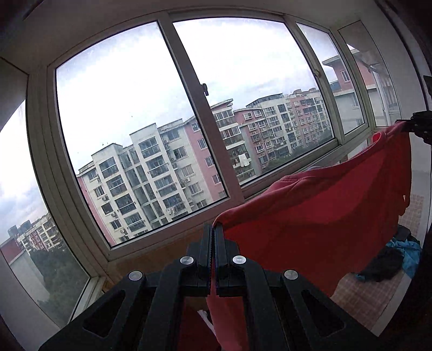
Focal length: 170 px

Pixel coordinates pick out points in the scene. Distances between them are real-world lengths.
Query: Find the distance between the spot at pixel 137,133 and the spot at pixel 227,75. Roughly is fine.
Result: 483 millimeters
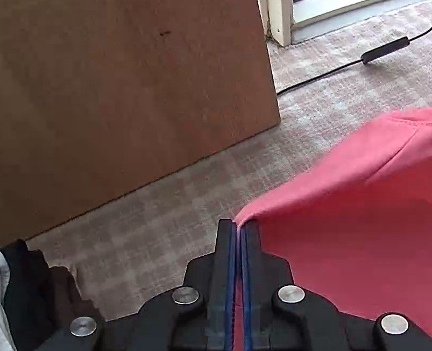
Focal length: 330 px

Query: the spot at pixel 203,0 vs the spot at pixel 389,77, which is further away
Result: the spot at pixel 389,77
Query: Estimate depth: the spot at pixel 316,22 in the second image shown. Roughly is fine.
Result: 403 millimeters
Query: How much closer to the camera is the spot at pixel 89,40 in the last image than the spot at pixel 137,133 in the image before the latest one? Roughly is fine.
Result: 319 millimeters
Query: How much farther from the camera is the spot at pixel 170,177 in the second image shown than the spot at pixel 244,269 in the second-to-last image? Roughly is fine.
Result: 267 millimeters
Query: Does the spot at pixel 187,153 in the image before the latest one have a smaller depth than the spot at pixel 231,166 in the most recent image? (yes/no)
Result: no
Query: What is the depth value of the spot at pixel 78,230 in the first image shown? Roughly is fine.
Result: 520 millimeters
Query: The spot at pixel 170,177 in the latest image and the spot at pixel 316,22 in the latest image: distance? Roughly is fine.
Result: 285 millimeters
